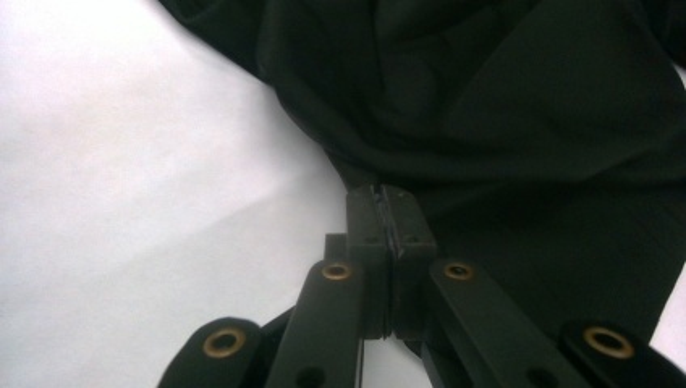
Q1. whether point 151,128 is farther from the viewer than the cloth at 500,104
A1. No

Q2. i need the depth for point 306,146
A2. 13.0 centimeters

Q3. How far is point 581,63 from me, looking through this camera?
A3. 18.0 centimeters

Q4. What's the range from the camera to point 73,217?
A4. 11.0 centimeters

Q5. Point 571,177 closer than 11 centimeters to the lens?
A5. No

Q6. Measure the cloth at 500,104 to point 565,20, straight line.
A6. 6.9 centimeters

